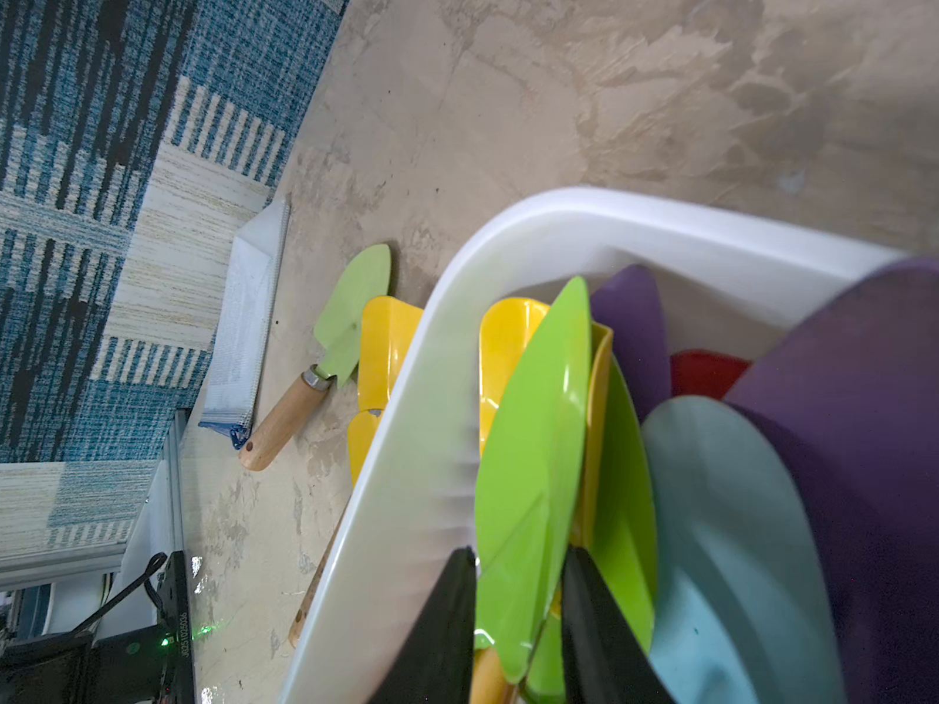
(1) Say how far the tool tip is from the small green shovel near (349, 317). Tell me briefly.
Solution: That's about 248 millimeters.
